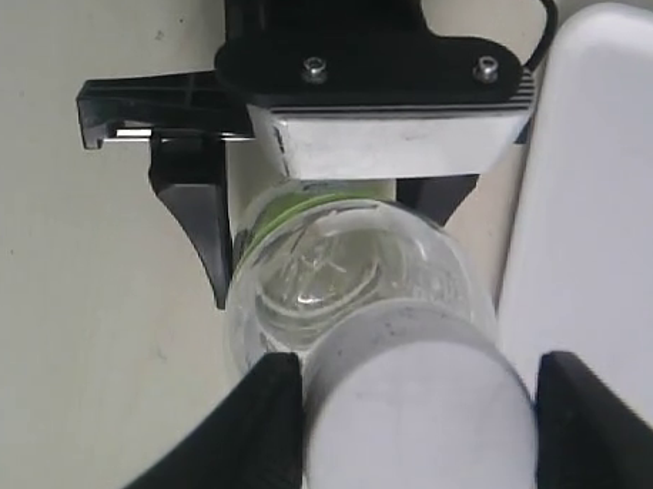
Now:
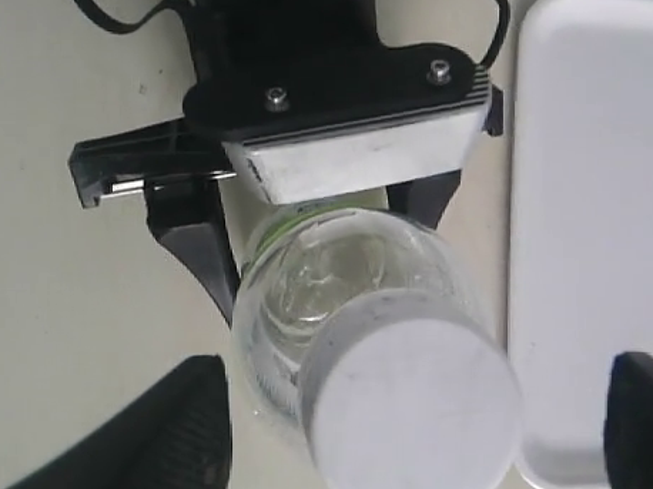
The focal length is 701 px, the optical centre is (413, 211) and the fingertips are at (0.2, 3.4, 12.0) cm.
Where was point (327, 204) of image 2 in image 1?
[337, 187]
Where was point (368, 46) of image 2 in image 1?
[414, 31]
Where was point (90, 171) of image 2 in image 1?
[98, 112]
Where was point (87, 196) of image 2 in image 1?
[91, 136]
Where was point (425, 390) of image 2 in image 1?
[435, 420]
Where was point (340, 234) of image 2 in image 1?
[357, 226]
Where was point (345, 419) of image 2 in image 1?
[346, 441]
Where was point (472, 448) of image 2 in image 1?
out of view
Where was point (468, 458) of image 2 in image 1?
out of view
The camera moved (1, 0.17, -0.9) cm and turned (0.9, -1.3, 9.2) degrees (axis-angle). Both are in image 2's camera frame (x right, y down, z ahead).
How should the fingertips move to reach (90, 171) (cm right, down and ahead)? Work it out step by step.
In image 1: (98, 112)
Lens distortion: small
Without the rotation = (98, 112) rotated by (-0.9, 1.3, -9.2) degrees = (107, 174)
Disparity in x = 107 − 90 = 17 px
Pixels from centre = 107 − 413 = -306 px
Depth = (focal length × move right − pixels from centre × move ahead) / disparity = (701 × 1 − (-306) × (-0.9)) / 17 = (701 − 275.4) / 17 = 425.6 / 17 = 25.0 cm
Right of the camera ≈ -11.4 cm
Down from the camera ≈ -1.4 cm
Offset = (right, down, depth) − fingertips = (-11.4, -1.4, 25.0) − (0.2, 3.4, 12.0) = (-11.6, -4.8, 13.0) cm
Is that point where the fingertips would close? no
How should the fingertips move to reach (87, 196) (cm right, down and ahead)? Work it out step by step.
In image 1: (91, 136)
Lens distortion: small
Without the rotation = (91, 136) rotated by (-0.9, 1.3, -9.2) degrees = (103, 198)
Disparity in x = 103 − 87 = 16 px
Pixels from centre = 103 − 413 = -310 px
Depth = (focal length × move right − pixels from centre × move ahead) / disparity = (701 × 1 − (-310) × (-0.9)) / 16 = (701 − 279) / 16 = 422 / 16 = 26.4 cm
Right of the camera ≈ -12.1 cm
Down from the camera ≈ -0.6 cm
Offset = (right, down, depth) − fingertips = (-12.1, -0.6, 26.4) − (0.2, 3.4, 12.0) = (-12.3, -4.0, 14.4) cm
Is that point where the fingertips would close? no
